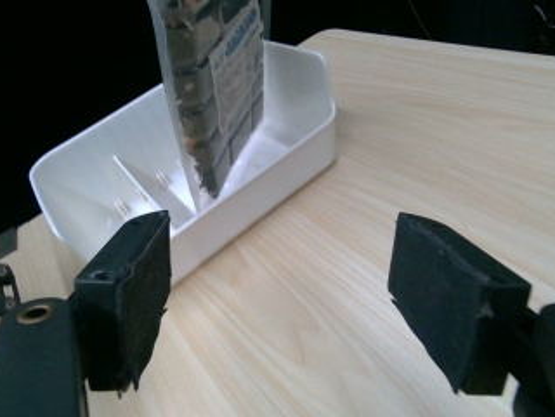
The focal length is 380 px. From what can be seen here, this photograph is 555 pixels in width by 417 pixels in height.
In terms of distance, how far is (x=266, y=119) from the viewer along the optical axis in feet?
1.301

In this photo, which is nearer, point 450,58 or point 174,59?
point 174,59

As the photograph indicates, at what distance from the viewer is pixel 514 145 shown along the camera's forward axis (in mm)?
305

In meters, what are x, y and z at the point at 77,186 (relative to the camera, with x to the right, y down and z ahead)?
(-0.183, -0.020, 0.328)

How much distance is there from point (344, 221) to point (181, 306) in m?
0.140

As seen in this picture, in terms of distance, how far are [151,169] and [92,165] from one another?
0.057 m

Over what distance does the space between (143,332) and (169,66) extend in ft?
0.549

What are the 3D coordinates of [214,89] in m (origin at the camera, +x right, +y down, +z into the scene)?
(-0.041, -0.076, 0.239)

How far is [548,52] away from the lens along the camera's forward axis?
1.310m

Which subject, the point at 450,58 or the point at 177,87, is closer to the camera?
the point at 177,87

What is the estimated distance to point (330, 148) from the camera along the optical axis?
323 mm

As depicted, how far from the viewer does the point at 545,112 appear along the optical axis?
320 mm

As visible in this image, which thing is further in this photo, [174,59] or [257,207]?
[257,207]

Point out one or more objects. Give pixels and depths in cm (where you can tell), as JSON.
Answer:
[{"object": "tray", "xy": [293, 148]}, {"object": "packet", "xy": [214, 86], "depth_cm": 23.7}]

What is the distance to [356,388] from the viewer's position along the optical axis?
21.1 centimetres

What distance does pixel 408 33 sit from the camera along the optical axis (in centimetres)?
133.0

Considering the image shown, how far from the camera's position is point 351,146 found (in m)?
0.354

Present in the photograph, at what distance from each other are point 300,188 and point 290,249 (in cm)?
6.6
